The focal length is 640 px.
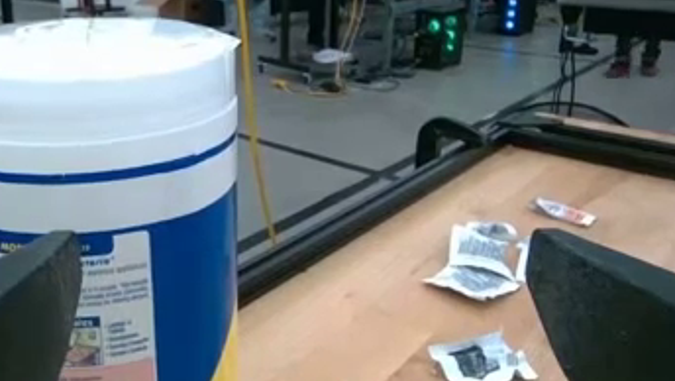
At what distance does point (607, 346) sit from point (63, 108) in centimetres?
13.9

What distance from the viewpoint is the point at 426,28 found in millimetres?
5017

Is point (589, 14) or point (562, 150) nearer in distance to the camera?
point (562, 150)

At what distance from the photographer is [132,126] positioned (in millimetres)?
173

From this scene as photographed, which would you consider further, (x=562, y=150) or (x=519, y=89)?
(x=519, y=89)

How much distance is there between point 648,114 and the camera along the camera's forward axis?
12.180 ft

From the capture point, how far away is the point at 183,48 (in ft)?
0.636

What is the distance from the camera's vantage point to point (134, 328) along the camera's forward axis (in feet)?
0.646

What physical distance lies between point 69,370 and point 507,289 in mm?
346

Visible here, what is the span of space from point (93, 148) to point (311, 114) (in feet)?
11.914

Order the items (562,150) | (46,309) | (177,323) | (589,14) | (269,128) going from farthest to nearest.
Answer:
(269,128)
(589,14)
(562,150)
(177,323)
(46,309)

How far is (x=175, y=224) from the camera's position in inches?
7.51

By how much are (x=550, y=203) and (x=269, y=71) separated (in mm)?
4326

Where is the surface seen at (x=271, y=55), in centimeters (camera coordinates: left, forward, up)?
(53.3, 499.2, 107.3)

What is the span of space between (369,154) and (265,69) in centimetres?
198.0

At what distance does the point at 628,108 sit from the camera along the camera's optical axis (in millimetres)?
3833

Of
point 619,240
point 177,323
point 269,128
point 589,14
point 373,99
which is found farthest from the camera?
point 373,99

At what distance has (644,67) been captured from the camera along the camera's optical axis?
469.1 cm

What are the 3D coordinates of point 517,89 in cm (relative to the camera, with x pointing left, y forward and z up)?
(-119.9, 451.1, 69.8)

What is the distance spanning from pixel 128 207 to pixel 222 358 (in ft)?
0.266

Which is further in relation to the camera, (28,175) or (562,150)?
(562,150)

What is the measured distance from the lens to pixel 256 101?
13.178 ft

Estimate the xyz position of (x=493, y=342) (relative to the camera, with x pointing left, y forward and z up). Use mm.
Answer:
(-91, 408, -90)
